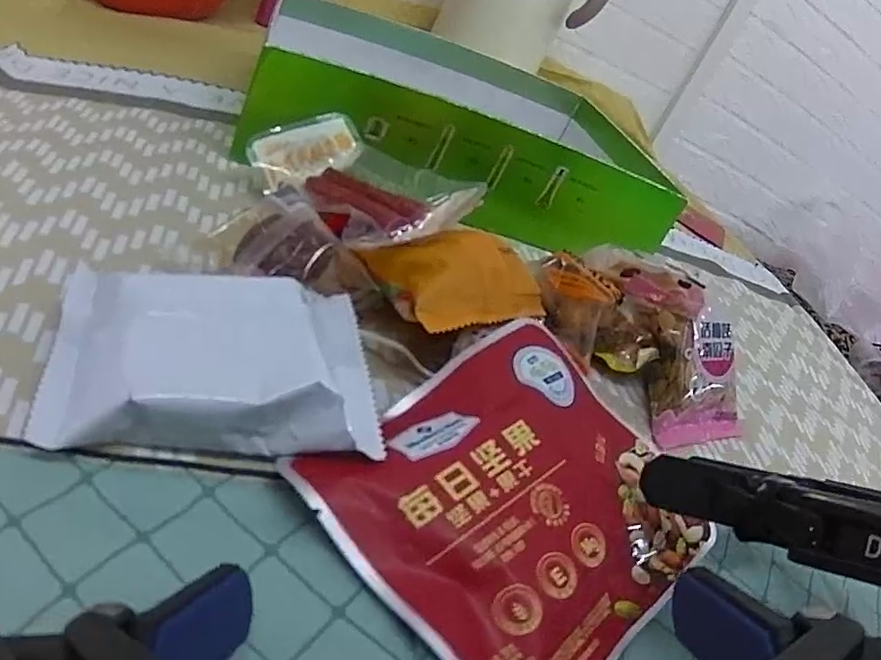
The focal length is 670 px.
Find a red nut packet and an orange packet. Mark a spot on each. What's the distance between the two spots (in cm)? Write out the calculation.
Red nut packet: pixel (503, 505), depth: about 20.0 cm
Orange packet: pixel (458, 280), depth: about 24.5 cm
Offset across the image: about 7.8 cm
Depth offset = 24.5 - 20.0 = 4.5 cm
Total distance = sqrt(offset across the image^2 + depth offset^2) = sqrt(7.8^2 + 4.5^2) = 9.0 cm
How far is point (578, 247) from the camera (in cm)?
41.4
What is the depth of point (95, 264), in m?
0.23
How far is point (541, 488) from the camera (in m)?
0.21
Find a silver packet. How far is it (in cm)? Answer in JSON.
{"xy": [197, 368], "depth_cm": 17.7}
